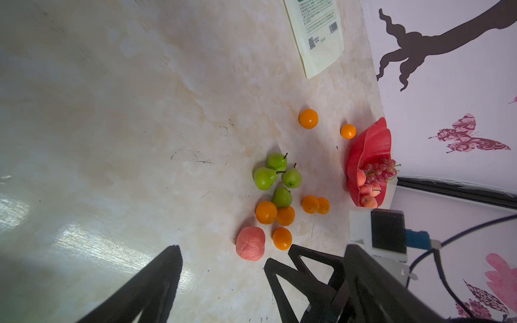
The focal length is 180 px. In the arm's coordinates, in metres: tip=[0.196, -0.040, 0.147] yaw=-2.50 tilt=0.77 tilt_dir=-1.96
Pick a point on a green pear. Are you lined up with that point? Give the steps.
Green pear: at (282, 199)
Going straight down, the gripper lands at: (178, 192)
Offset right in the picture: about 0.150 m
Offset up in the picture: about -0.035 m
Picture right, in the arm's axes = (cos(yaw), sin(yaw)) = (cos(-2.50), sin(-2.50)) = (-0.801, -0.598)
Picture up, in the arm's axes = (-sin(yaw), cos(yaw)) = (0.598, -0.801)
Move = offset right * picture right + offset up * picture up = 0.150 * (-0.801, -0.598) + (-0.035) * (0.598, -0.801) = (-0.141, -0.062) m
New position = tip + move = (0.196, -0.040) + (-0.141, -0.062) = (0.055, -0.102) m
Length of the move = sqrt((-0.141)^2 + (-0.062)^2) = 0.154 m
Lined up (within 0.02 m)? 0.154 >= 0.02, so no
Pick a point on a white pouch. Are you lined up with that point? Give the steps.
White pouch: at (315, 18)
Going straight down, the gripper lands at: (178, 192)
Offset right in the picture: about 0.227 m
Offset up in the picture: about 0.245 m
Picture right, in the arm's axes = (cos(yaw), sin(yaw)) = (cos(-2.50), sin(-2.50)) = (-0.801, -0.598)
Picture up, in the arm's axes = (-sin(yaw), cos(yaw)) = (0.598, -0.801)
Move = offset right * picture right + offset up * picture up = 0.227 * (-0.801, -0.598) + 0.245 * (0.598, -0.801) = (-0.035, -0.332) m
New position = tip + move = (0.196, -0.040) + (-0.035, -0.332) = (0.161, -0.372) m
Length of the move = sqrt((-0.035)^2 + (-0.332)^2) = 0.334 m
Lined up (within 0.02 m)? 0.334 >= 0.02, so no
